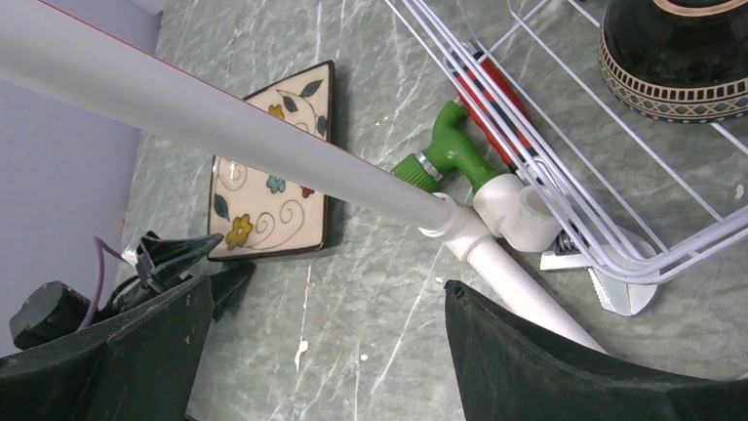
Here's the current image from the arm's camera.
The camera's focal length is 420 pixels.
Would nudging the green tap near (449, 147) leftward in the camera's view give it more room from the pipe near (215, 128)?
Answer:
No.
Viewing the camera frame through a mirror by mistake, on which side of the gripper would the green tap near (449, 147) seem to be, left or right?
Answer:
Left.
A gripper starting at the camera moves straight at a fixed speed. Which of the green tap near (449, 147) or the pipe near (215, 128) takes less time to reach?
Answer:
The pipe.
